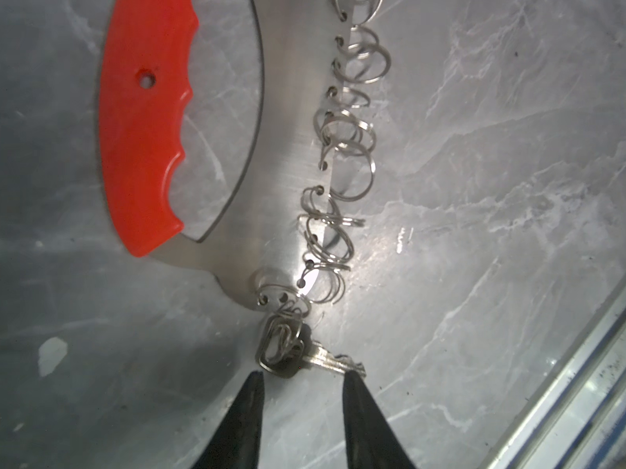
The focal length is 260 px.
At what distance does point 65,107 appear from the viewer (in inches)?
3.57

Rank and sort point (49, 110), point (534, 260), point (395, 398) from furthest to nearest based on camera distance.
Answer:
point (534, 260) → point (395, 398) → point (49, 110)

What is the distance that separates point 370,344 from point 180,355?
0.277 ft

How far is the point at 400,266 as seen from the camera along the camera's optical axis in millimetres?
129

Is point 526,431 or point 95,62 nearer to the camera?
point 95,62

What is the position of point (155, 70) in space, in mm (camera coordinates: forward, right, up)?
(93, -57, 55)

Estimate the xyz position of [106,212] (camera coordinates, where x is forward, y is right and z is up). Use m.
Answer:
(0.095, -0.077, 0.008)

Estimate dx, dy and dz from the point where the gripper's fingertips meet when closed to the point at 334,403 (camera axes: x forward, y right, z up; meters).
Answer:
(0.029, 0.014, -0.023)

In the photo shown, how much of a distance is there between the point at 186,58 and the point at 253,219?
62 mm

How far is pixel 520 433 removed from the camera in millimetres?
153

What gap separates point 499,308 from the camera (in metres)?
0.147

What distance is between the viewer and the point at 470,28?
0.134m

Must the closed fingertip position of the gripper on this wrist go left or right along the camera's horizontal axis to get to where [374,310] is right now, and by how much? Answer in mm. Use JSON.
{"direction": "right", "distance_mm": 33}

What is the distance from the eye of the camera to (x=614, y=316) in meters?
0.168

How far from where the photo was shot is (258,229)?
0.360 ft

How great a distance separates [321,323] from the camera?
0.392 ft

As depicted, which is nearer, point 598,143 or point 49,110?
point 49,110

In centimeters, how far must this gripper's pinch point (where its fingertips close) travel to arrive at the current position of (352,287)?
4.6

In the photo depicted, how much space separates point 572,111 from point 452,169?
8.8 cm

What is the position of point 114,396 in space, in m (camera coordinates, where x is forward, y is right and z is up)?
(0.098, -0.077, -0.059)

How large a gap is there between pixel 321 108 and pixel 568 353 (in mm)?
197

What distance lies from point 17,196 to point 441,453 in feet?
0.712

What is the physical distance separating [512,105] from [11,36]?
0.216 m

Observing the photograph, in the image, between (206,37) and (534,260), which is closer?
(206,37)

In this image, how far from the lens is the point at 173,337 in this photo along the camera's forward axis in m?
0.103

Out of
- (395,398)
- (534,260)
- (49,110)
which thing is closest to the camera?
(49,110)

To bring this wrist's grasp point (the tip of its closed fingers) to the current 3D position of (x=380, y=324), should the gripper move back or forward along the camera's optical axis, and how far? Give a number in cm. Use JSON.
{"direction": "forward", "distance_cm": 3.4}
